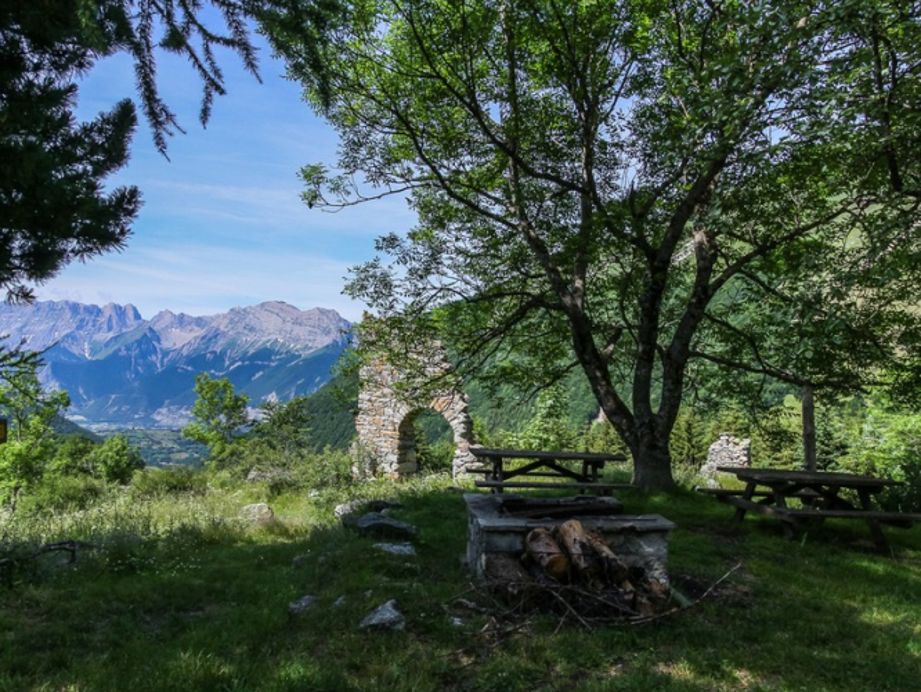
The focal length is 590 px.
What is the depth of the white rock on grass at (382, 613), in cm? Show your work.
Opposite edges: (360, 622), (405, 623)
True size ~ 29.1 cm
Size in the image = sqrt((405 - 360)**2 + (623 - 622)**2) = 45 px
Depth = focal length * true size / size in the image = 590 * 29.1 / 45 = 381.5 cm
